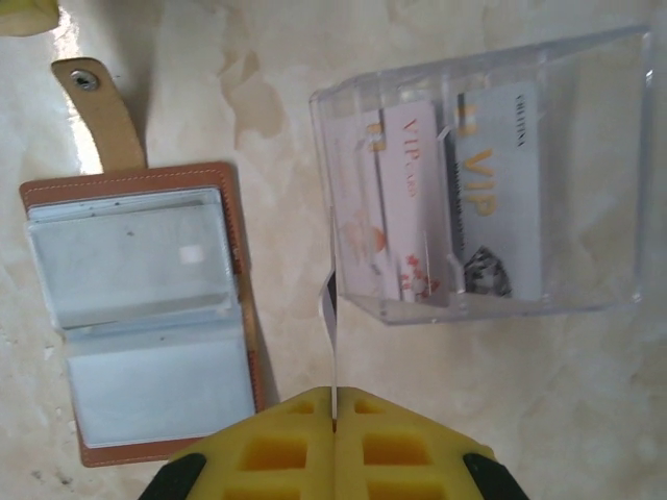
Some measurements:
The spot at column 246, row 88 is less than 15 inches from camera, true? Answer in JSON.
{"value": true}
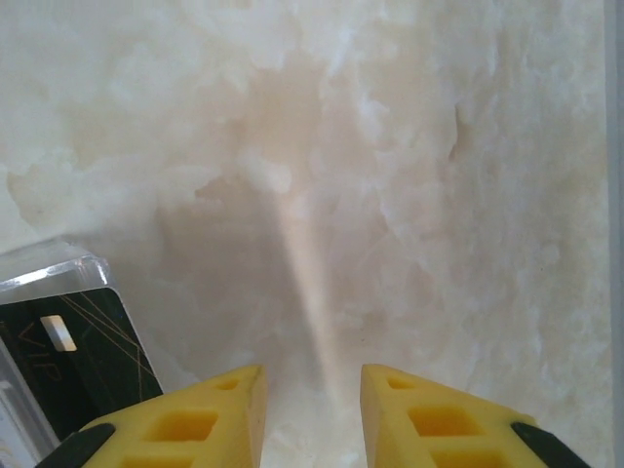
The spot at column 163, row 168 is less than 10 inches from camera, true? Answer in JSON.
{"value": true}
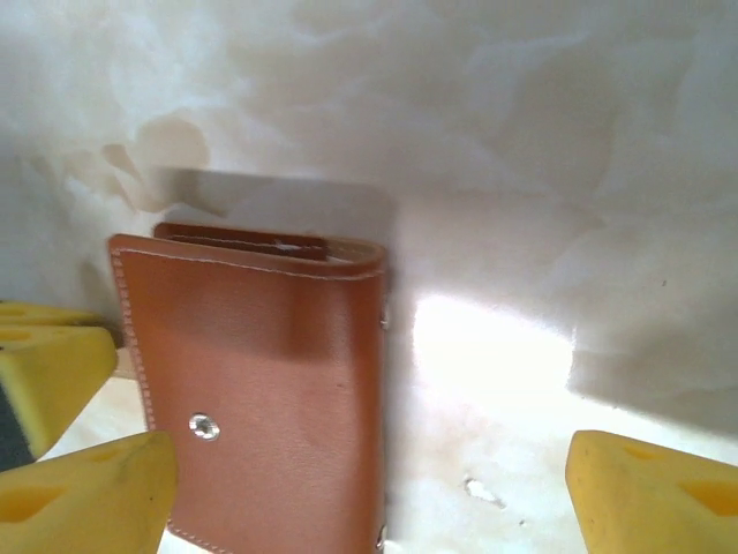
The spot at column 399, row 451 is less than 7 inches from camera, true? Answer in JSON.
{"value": true}
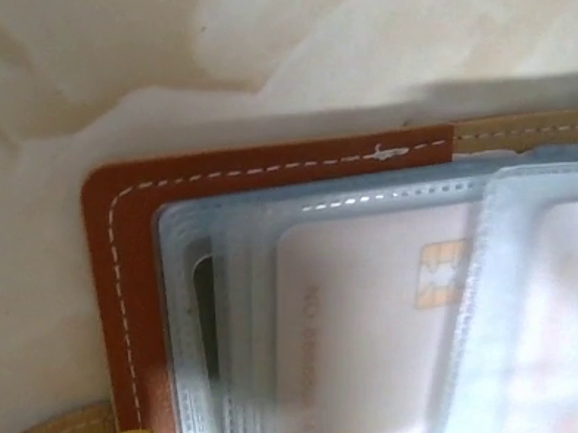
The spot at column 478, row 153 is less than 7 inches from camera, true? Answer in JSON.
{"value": true}
